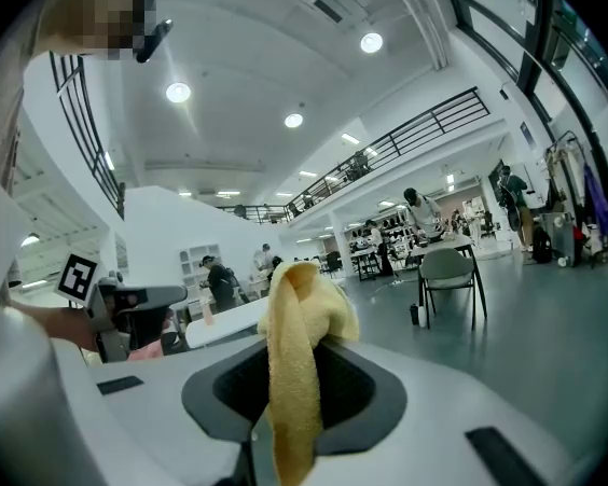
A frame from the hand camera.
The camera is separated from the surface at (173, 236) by 10.1 ft.
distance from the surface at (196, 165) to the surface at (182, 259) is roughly 15.6 ft
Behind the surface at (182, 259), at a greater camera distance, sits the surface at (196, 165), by 8.5 ft.
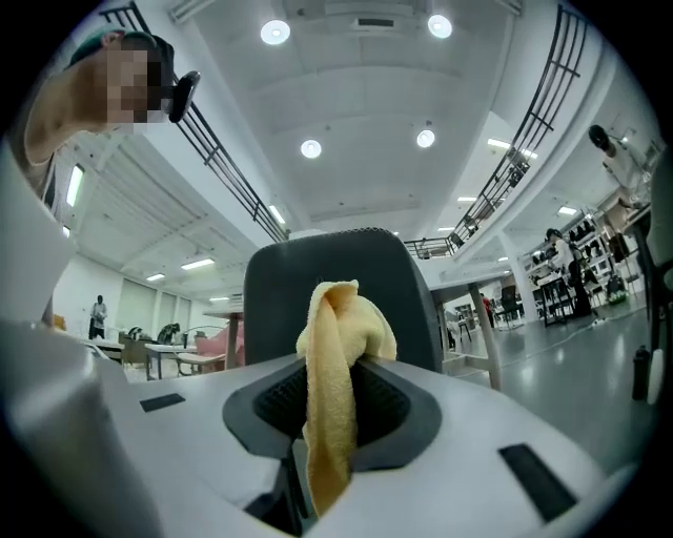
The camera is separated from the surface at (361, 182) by 18.4 ft.
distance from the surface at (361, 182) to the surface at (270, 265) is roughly 21.3 ft
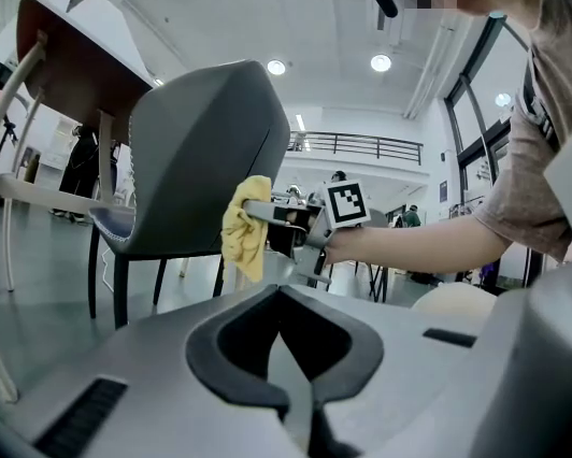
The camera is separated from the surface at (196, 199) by 0.8 ft.
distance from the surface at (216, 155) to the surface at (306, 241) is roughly 0.7 ft
